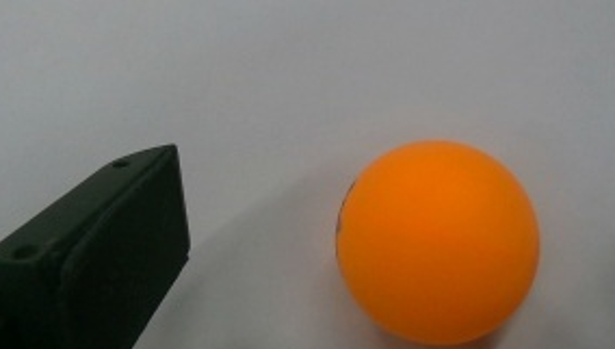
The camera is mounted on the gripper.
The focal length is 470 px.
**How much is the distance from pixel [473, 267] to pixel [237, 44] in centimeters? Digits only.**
10.1

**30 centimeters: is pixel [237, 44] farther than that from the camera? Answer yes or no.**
No

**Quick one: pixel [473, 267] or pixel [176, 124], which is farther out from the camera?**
pixel [176, 124]

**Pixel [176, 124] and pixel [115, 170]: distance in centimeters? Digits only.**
5.4

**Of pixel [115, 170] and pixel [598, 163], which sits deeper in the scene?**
pixel [598, 163]

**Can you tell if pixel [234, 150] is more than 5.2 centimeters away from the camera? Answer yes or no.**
Yes

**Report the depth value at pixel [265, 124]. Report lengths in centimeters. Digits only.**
13.2

